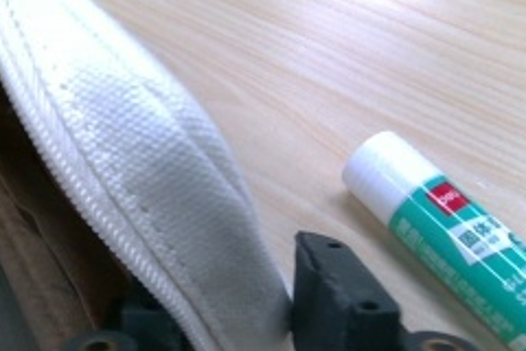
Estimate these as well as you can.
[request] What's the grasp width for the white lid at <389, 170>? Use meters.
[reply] 0.025
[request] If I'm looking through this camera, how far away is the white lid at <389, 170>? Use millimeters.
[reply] 164
